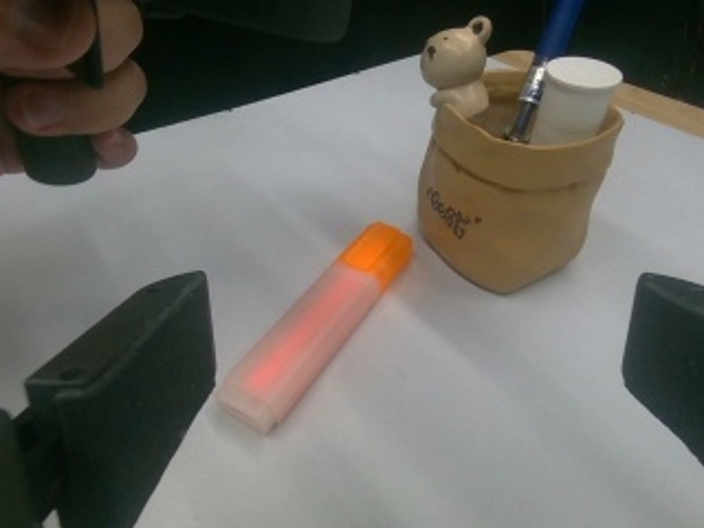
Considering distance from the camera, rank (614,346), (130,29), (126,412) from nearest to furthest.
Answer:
(126,412) < (130,29) < (614,346)

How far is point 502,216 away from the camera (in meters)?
0.20

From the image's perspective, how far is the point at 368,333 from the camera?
21.0 cm

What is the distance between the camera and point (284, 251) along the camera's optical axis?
25.4cm

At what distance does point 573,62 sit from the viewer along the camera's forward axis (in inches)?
6.92

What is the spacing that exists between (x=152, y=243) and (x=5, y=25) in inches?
6.49

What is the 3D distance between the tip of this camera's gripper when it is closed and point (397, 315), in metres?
0.11

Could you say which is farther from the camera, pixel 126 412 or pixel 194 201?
pixel 194 201

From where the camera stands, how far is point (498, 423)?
0.17 m

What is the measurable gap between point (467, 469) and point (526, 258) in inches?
3.62

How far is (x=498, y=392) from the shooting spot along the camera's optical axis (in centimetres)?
18.5

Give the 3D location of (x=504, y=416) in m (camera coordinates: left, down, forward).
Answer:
(-0.057, 0.057, 0.177)

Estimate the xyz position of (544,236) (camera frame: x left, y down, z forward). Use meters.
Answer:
(-0.082, -0.012, 0.200)

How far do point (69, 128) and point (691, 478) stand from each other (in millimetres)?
239

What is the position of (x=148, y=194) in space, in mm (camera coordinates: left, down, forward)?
(125, -43, 298)

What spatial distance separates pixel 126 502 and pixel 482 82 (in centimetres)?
21.0

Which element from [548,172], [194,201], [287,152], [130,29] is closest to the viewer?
[130,29]

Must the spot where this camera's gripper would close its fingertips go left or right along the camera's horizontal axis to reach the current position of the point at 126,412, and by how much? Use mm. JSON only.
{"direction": "left", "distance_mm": 42}

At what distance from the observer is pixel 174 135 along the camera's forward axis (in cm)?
35.8

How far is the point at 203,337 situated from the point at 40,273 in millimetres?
206

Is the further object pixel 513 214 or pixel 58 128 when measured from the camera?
pixel 513 214

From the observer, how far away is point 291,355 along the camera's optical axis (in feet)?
0.61

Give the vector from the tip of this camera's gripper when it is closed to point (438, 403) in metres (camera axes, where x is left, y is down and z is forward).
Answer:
(-0.021, 0.047, 0.071)

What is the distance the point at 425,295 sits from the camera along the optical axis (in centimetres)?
22.6

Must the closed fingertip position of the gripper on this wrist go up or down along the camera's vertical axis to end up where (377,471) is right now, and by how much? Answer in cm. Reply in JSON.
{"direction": "down", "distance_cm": 6.5}

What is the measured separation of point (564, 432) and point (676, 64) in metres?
1.66
